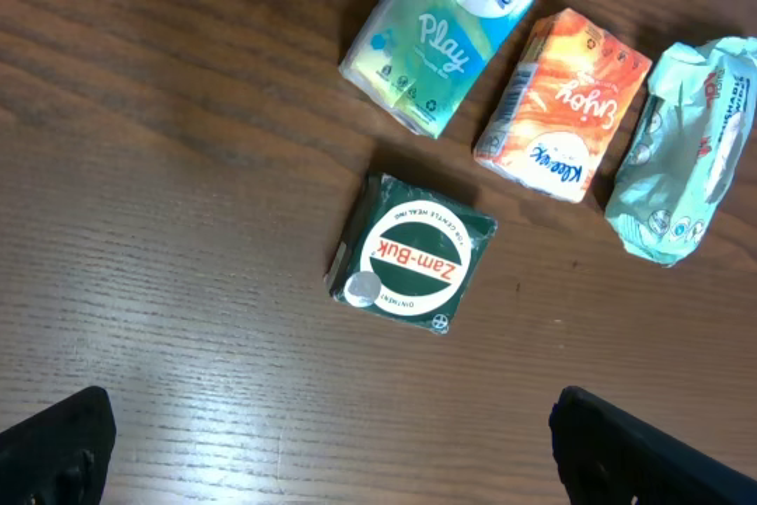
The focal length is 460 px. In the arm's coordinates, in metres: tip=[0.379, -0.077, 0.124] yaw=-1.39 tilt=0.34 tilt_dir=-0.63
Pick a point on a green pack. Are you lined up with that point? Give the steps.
Green pack: pixel (417, 237)
Where the gripper would land: (257, 264)
Gap right in the image ~ 0.069 m
Gap up in the image ~ 0.016 m
Image right, in the arm's axes = (cos(yaw), sin(yaw)) = (cos(-1.39), sin(-1.39)) = (0.180, -0.984)
Image up, in the arm's axes = (-sin(yaw), cos(yaw)) = (0.984, 0.180)
Move = gap right * image right + gap up * image up = 0.069 * (0.180, -0.984) + 0.016 * (0.984, 0.180) = (0.028, -0.065) m
Target = tip + move = (0.379, -0.077) + (0.028, -0.065) = (0.407, -0.142) m
Length of the move = sqrt(0.028**2 + (-0.065)**2) = 0.071 m
Lined up (within 0.02 m)? 0.071 >= 0.02, so no
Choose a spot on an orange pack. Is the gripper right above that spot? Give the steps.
Orange pack: pixel (579, 76)
Where the gripper would land: (257, 264)
Gap right in the image ~ 0.141 m
Gap up in the image ~ 0.088 m
Image right, in the arm's axes = (cos(yaw), sin(yaw)) = (cos(-1.39), sin(-1.39)) = (0.180, -0.984)
Image up, in the arm's axes = (-sin(yaw), cos(yaw)) = (0.984, 0.180)
Move = gap right * image right + gap up * image up = 0.141 * (0.180, -0.984) + 0.088 * (0.984, 0.180) = (0.112, -0.123) m
Target = tip + move = (0.379, -0.077) + (0.112, -0.123) = (0.491, -0.200) m
Length of the move = sqrt(0.112**2 + (-0.123)**2) = 0.166 m
Lined up (within 0.02 m)? 0.166 >= 0.02, so no
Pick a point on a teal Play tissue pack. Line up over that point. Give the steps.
Teal Play tissue pack: pixel (676, 174)
Where the gripper would land: (257, 264)
Gap right in the image ~ 0.208 m
Gap up in the image ~ 0.045 m
Image right, in the arm's axes = (cos(yaw), sin(yaw)) = (cos(-1.39), sin(-1.39)) = (0.180, -0.984)
Image up, in the arm's axes = (-sin(yaw), cos(yaw)) = (0.984, 0.180)
Move = gap right * image right + gap up * image up = 0.208 * (0.180, -0.984) + 0.045 * (0.984, 0.180) = (0.082, -0.197) m
Target = tip + move = (0.379, -0.077) + (0.082, -0.197) = (0.461, -0.274) m
Length of the move = sqrt(0.082**2 + (-0.197)**2) = 0.213 m
Lined up before the move (within 0.02 m)? 0.213 >= 0.02, so no
